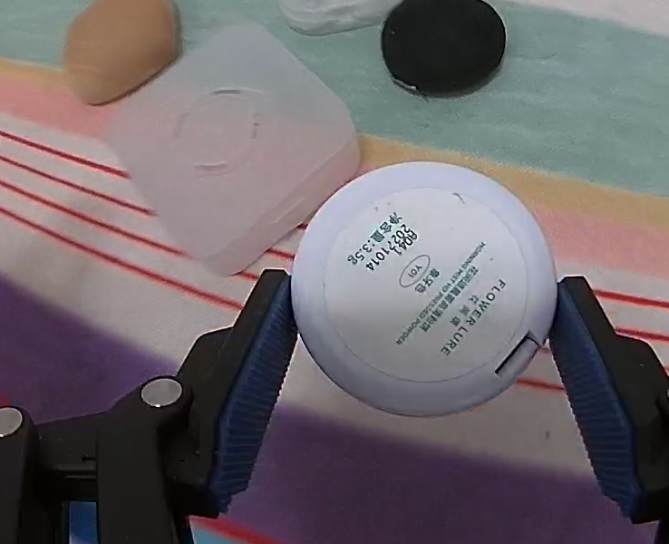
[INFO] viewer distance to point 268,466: 19.1 centimetres.
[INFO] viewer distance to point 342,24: 23.2 centimetres.
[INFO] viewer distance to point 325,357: 11.6 centimetres.
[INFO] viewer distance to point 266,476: 19.0 centimetres.
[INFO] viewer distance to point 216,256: 19.8 centimetres.
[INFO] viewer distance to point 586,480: 17.1 centimetres.
